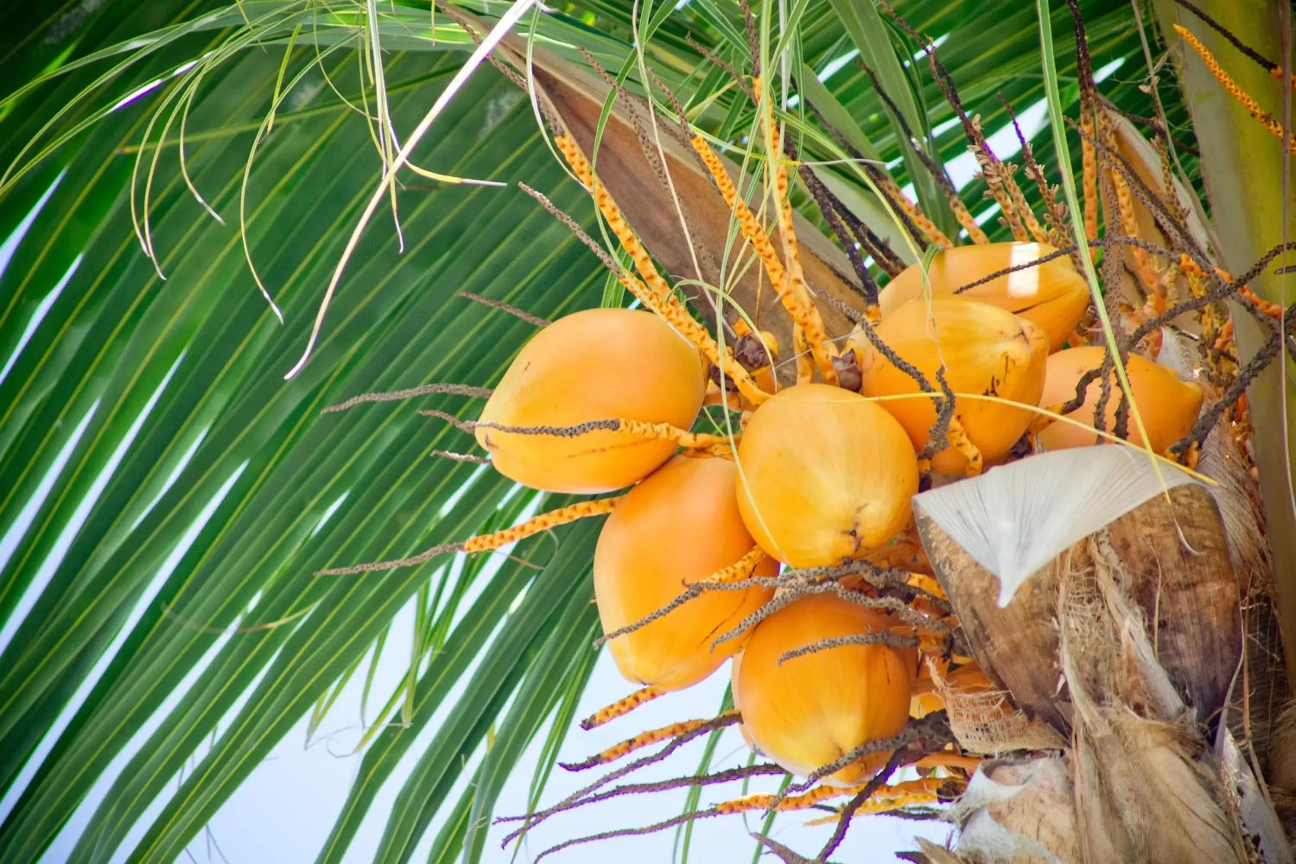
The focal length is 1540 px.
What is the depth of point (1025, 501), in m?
1.130
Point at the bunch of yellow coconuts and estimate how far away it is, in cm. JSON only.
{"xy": [797, 477], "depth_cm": 129.5}
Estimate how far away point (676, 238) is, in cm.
160.8
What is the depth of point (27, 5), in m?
1.770
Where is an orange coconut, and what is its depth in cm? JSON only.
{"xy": [669, 560], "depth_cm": 138.6}
